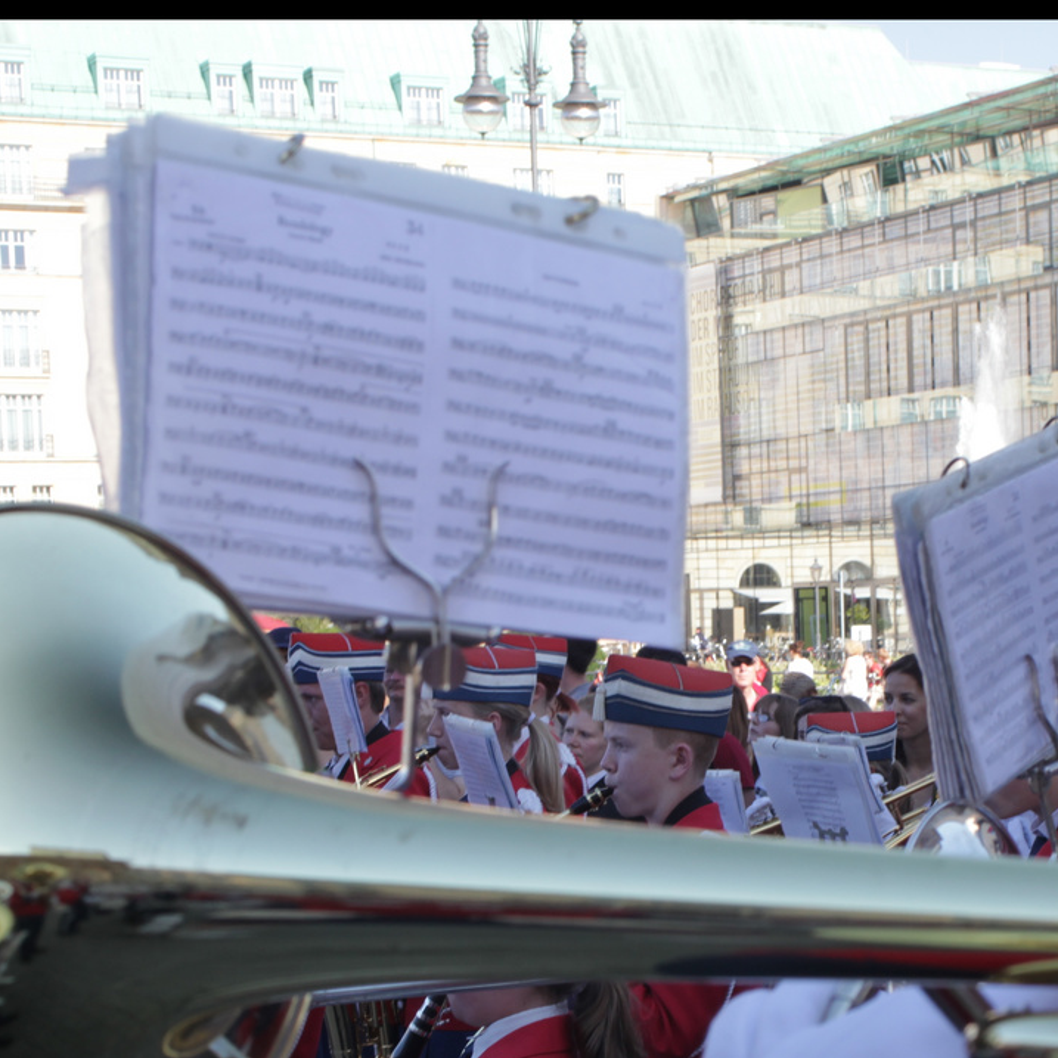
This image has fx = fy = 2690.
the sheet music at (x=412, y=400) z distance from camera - 90.1 cm
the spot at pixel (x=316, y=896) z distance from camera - 76.5 cm
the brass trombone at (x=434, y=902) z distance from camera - 74.2 cm
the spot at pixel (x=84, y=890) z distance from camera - 81.3 cm
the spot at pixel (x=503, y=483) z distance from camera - 91.2 cm
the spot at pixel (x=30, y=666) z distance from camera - 85.2 cm
